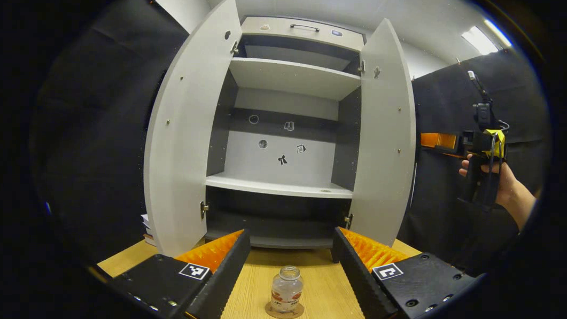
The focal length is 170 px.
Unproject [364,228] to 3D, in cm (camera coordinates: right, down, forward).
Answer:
(20.6, 20.7, 37.5)

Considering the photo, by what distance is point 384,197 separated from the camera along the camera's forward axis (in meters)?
0.322

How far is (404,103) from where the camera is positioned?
26.6 centimetres

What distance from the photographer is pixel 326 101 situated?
0.693 metres

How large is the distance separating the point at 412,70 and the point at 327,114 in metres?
1.187

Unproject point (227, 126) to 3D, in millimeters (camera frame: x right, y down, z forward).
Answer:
(-224, -147, 641)

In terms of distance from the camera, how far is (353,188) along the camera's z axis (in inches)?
19.61

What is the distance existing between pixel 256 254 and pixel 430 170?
1.126m

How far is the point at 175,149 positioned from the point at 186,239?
232 mm

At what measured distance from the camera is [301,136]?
0.702m

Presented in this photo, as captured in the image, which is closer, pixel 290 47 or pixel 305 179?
pixel 290 47

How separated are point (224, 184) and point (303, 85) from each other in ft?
1.587

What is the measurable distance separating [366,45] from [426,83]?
2.619 feet

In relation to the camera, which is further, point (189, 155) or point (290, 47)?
point (290, 47)

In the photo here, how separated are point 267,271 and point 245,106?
713mm

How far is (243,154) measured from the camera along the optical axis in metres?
0.700

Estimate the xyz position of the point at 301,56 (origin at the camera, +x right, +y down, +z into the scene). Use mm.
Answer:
(66, -477, 577)

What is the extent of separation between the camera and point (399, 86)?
0.904 feet

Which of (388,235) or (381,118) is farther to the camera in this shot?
(381,118)

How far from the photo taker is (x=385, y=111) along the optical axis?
0.340 meters

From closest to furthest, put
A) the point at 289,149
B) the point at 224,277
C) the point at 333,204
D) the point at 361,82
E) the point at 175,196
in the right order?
the point at 224,277, the point at 175,196, the point at 361,82, the point at 333,204, the point at 289,149

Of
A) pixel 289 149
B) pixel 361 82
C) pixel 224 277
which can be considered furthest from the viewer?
pixel 289 149

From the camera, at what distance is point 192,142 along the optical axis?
1.073 ft
